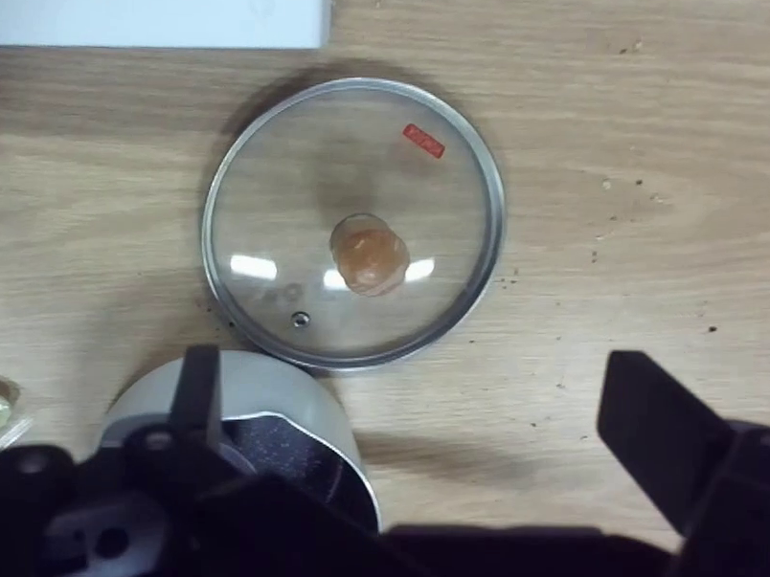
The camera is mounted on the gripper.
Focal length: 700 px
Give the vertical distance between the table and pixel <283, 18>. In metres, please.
~0.058 m.
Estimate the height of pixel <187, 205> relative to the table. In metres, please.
~0.000 m.
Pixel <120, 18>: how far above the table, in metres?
~0.057 m.
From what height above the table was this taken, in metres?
~0.380 m.
